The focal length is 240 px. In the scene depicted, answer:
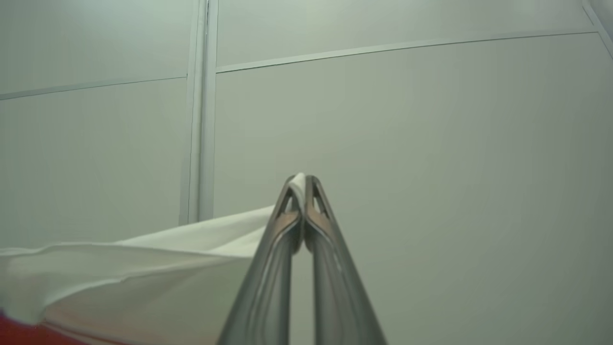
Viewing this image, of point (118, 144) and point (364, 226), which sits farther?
point (118, 144)

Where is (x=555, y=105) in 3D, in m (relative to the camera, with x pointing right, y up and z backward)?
(0.476, 0.123, -0.422)

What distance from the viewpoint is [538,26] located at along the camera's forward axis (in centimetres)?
44.4

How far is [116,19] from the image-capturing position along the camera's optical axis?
645 millimetres

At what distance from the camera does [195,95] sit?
561 mm

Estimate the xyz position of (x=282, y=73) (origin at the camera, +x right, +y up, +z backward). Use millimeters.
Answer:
(-50, 224, -543)

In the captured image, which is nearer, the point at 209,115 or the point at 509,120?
the point at 509,120

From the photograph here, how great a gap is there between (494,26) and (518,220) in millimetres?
394

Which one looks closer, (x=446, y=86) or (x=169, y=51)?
(x=446, y=86)

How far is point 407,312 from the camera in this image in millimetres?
422

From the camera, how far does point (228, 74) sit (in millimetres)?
565

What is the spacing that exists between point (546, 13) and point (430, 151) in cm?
37.3

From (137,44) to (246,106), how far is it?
37.8 cm

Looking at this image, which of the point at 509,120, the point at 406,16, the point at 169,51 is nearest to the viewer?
the point at 509,120

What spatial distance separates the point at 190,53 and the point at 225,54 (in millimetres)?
94

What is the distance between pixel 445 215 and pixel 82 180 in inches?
31.29

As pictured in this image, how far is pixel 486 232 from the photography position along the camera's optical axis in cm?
42.4

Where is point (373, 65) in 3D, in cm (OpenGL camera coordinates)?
(15.0, 22.7, -50.7)

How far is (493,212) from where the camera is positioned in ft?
1.393

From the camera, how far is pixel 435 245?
434mm

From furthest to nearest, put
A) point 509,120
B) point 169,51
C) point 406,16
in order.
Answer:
point 169,51 → point 406,16 → point 509,120

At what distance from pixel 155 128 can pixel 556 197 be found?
842mm

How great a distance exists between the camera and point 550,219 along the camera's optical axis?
0.403 m
